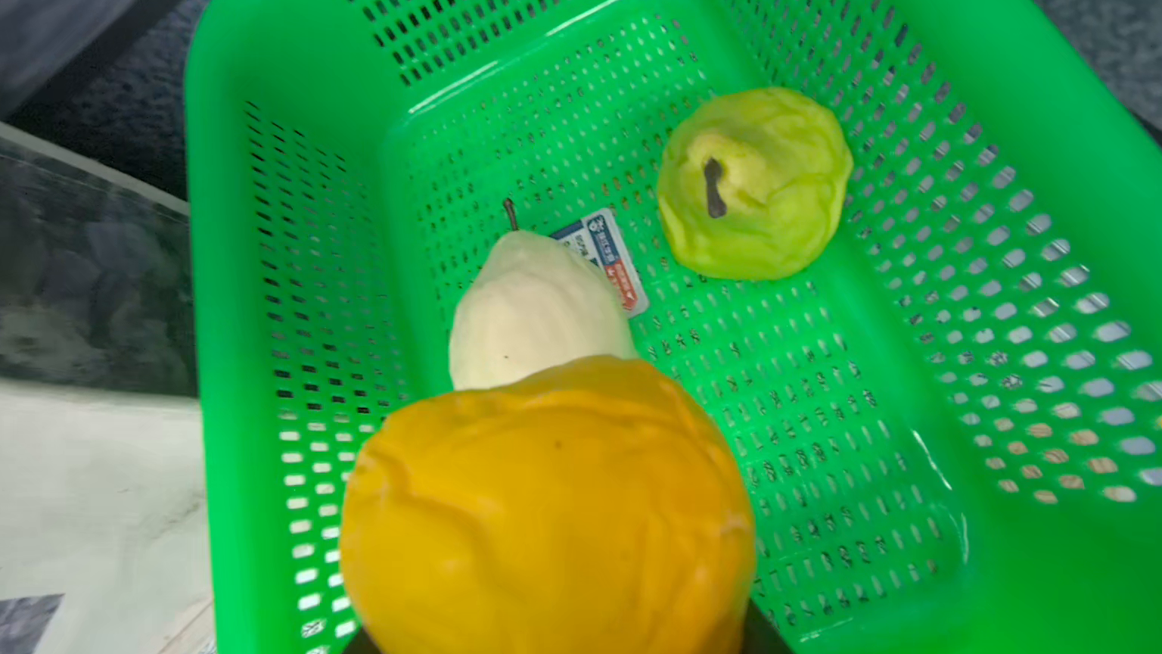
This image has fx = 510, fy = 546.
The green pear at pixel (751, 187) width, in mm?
Around 66 millimetres across.

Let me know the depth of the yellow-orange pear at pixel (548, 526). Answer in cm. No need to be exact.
I'd estimate 7 centimetres.

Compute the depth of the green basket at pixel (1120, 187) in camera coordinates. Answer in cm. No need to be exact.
I'd say 12 centimetres.

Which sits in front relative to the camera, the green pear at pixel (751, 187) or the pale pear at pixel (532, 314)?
The green pear is closer.

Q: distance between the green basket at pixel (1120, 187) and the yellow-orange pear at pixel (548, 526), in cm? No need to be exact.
The distance is about 15 centimetres.

